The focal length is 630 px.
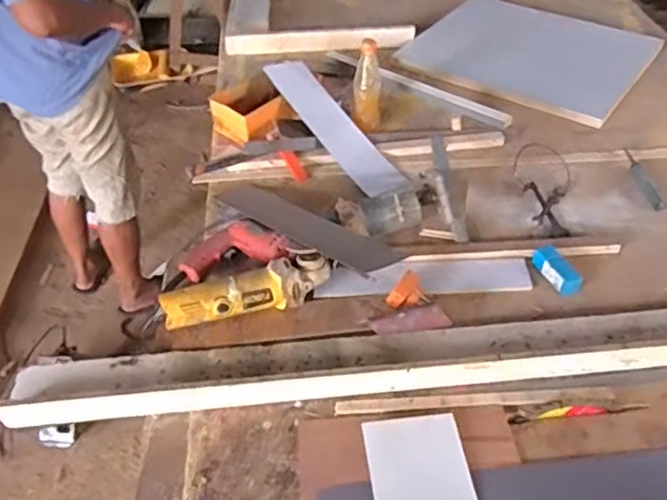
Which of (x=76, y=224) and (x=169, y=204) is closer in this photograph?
(x=76, y=224)

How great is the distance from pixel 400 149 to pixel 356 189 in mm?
209

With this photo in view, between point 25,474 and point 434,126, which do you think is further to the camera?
point 25,474

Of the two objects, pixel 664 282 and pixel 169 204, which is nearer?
pixel 664 282

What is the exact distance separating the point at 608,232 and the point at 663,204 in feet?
0.493

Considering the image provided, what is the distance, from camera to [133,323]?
2.073m

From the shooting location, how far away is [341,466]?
32.04 inches

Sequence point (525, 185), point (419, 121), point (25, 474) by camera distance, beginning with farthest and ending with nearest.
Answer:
point (25, 474) > point (419, 121) > point (525, 185)

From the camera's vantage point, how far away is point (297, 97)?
4.446 ft

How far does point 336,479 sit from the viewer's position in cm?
80.2

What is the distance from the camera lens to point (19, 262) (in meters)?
2.230

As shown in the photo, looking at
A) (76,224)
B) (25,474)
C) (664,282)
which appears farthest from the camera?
(76,224)

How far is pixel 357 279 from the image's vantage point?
40.78 inches

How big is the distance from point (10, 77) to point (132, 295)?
2.524ft

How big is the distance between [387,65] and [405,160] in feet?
1.169

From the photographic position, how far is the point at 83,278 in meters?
2.202

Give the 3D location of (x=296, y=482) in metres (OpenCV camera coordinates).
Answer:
(-0.047, 0.296, 0.804)

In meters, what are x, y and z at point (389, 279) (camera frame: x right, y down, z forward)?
(0.092, 0.048, 1.033)

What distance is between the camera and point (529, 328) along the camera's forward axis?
96.7 cm

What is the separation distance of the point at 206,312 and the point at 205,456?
21.9 centimetres

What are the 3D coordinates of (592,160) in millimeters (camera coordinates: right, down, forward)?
(523, -182, 1281)

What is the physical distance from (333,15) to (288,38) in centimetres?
43.3

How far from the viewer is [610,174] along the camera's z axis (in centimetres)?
125.0
